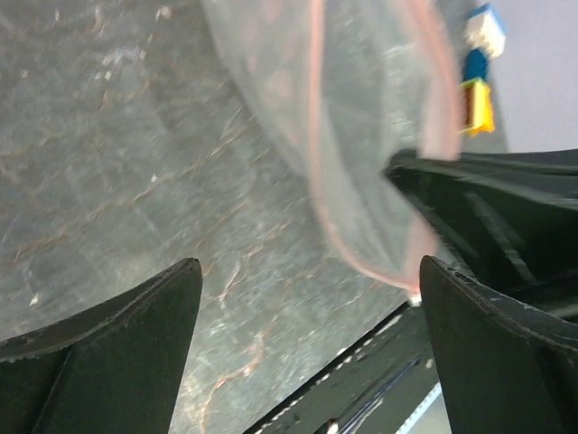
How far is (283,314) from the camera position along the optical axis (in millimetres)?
346

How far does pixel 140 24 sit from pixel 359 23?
0.849 ft

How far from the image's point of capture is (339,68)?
0.417m

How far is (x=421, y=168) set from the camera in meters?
0.167

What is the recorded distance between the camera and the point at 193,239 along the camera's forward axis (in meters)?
0.301

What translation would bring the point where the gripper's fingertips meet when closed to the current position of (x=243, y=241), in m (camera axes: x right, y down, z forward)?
(-0.045, 0.002, 0.179)

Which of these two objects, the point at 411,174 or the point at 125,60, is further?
the point at 125,60

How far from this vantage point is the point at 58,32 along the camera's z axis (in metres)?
0.257

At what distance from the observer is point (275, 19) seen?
368mm

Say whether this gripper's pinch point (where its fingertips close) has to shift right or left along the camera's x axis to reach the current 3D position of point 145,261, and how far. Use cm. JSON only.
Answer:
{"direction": "left", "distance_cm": 10.7}

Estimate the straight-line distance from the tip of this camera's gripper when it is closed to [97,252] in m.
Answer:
0.172

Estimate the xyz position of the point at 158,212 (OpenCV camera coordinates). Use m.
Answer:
(-0.093, -0.003, 0.286)

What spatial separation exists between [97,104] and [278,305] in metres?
0.208

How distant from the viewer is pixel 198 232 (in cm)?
30.4

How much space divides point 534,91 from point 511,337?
737 mm

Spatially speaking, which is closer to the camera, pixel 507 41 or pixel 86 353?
pixel 86 353

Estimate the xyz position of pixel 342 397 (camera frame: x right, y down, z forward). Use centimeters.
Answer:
(5.3, 17.8, 38.1)

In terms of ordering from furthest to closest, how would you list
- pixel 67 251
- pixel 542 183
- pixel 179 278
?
pixel 67 251 → pixel 542 183 → pixel 179 278

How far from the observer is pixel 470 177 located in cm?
15.8

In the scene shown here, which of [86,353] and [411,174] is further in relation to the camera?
[411,174]

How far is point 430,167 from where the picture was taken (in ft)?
0.547

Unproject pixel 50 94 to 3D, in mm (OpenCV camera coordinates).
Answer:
(-148, -76, 251)

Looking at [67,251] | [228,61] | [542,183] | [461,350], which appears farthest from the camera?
[228,61]

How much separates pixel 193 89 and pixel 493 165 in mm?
235

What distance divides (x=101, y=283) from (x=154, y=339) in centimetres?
17.5

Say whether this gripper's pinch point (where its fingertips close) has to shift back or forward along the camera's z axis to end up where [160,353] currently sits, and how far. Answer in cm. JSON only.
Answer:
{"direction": "back", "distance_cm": 3.8}

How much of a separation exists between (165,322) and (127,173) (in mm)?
188
